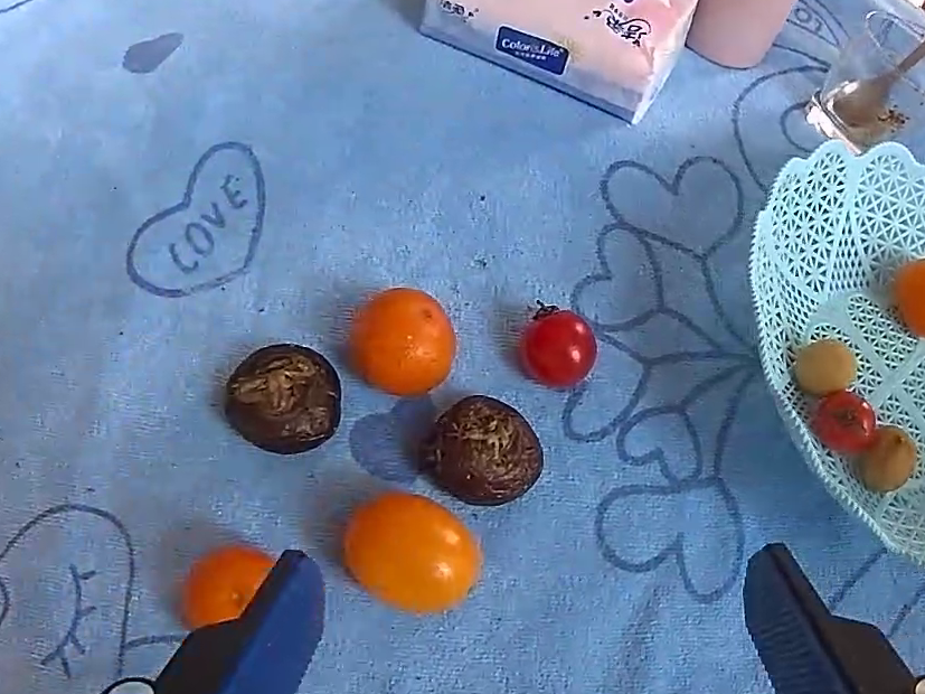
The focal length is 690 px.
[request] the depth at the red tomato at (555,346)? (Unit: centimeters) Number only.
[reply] 25.8
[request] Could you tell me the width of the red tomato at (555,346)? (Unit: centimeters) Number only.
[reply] 2.9
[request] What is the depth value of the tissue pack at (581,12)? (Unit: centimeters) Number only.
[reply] 30.2
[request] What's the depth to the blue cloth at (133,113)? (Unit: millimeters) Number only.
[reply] 280
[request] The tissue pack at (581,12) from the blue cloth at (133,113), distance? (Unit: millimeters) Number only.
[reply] 226
